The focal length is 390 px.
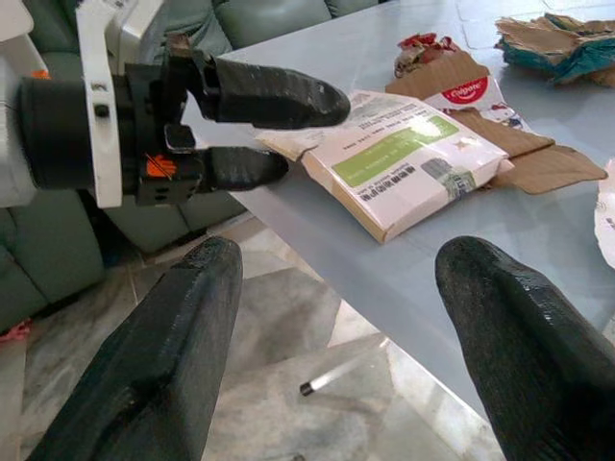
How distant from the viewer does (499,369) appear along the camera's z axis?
72 mm

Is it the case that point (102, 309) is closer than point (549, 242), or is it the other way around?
point (549, 242)

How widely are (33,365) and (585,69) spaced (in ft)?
3.943

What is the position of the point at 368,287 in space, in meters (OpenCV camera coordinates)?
(0.031, 0.031, 0.199)

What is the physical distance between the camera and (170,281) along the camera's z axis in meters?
0.074

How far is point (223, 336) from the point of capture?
81 mm

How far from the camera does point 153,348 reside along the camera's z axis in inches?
2.31

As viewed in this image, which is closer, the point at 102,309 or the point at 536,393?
the point at 536,393

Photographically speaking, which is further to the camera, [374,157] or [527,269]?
[374,157]

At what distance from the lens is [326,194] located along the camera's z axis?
0.826 ft

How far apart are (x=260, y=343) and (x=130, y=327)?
3.133 ft

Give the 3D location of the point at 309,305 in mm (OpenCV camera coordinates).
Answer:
(5, 210, 1040)

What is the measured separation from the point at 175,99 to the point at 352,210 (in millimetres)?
104

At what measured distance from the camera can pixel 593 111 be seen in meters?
0.294

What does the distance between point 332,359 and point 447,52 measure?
761mm

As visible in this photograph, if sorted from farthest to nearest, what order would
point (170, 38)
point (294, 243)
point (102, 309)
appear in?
point (102, 309), point (294, 243), point (170, 38)

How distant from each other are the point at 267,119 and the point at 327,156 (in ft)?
0.189

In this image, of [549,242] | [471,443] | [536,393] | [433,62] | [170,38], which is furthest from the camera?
[471,443]

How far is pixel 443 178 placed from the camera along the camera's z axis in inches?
8.39

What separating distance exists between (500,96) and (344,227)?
0.545 ft

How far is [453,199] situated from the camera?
21.4cm

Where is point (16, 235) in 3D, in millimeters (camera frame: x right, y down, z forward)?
(-645, 19, 864)

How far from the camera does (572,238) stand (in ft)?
0.654
